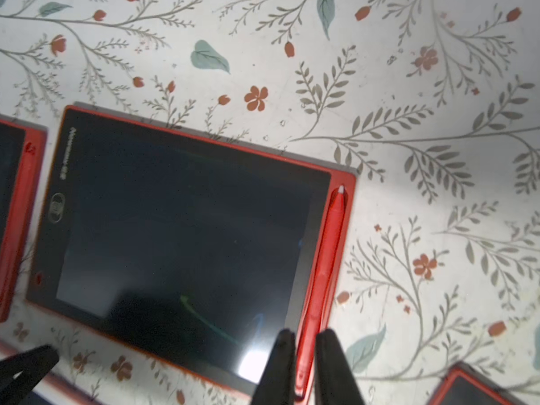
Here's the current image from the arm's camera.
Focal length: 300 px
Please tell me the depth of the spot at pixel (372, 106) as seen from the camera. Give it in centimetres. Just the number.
17.3
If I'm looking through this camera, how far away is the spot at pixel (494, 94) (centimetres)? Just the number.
15.0
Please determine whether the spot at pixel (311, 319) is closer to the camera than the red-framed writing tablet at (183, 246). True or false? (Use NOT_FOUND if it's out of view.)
true
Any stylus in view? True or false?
true
